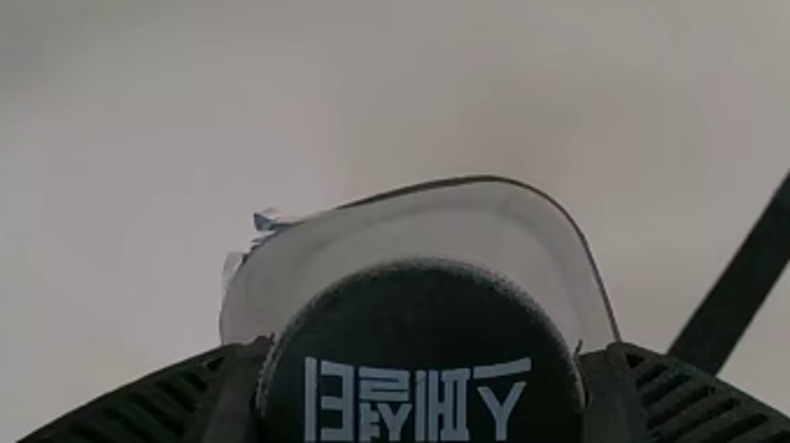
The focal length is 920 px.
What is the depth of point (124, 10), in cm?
33.1
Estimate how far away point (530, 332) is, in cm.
10.5
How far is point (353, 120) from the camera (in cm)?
33.2
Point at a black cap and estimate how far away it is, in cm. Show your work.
Location: (422, 402)
Edge pixels: (262, 423), (579, 423)
Apparent size = 579 − 262 = 317 px
Real size ≈ 3.6 cm
Depth = focal length × real size ÷ apparent size = 920 × 3.6 ÷ 317 = 10.4 cm
